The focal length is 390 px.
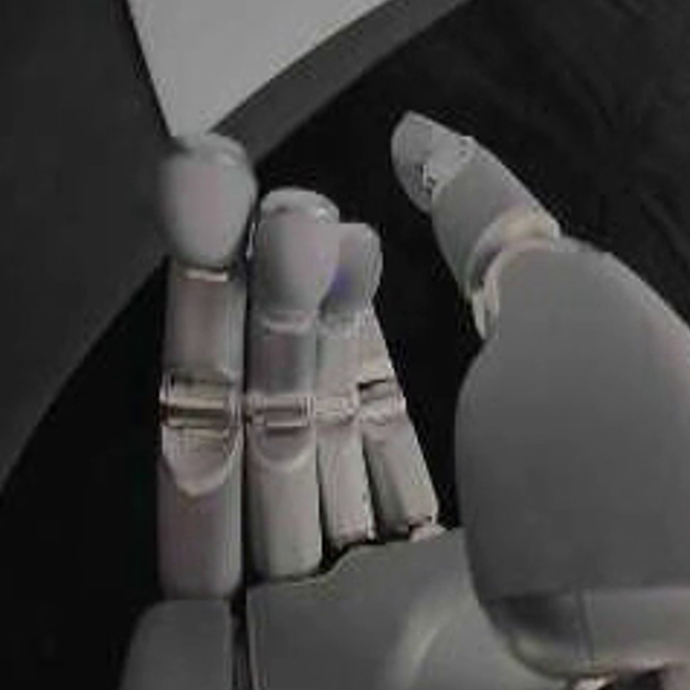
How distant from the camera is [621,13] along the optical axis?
0.951 meters

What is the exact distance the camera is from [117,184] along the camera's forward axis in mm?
186

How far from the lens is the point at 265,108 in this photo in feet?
0.789

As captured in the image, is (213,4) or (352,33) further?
(352,33)

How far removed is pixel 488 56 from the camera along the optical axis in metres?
0.810

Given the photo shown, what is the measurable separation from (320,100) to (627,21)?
1.435 m

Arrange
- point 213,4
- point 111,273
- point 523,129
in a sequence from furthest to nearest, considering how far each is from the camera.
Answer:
1. point 523,129
2. point 111,273
3. point 213,4

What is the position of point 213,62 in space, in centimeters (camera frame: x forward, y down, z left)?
(16.9, -10.6, 6.9)

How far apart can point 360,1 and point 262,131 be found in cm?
9.6

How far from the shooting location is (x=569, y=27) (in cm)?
88.1

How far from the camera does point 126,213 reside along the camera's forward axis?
205 millimetres

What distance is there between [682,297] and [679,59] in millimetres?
922

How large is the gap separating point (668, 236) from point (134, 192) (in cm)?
118.6

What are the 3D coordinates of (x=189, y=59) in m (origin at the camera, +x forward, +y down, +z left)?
(0.157, -0.100, 0.076)

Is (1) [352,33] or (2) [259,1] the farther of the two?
(1) [352,33]

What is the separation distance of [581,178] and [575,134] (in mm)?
108

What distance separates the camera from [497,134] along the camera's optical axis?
773 millimetres

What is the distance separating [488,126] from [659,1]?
4.249ft

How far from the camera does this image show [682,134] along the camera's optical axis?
89.1 cm

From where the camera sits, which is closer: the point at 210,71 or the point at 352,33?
the point at 210,71

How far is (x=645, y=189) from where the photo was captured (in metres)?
0.819

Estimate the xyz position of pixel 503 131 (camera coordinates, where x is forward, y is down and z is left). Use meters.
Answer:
(0.778, -0.390, -0.345)

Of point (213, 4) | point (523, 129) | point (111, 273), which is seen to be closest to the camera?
point (213, 4)
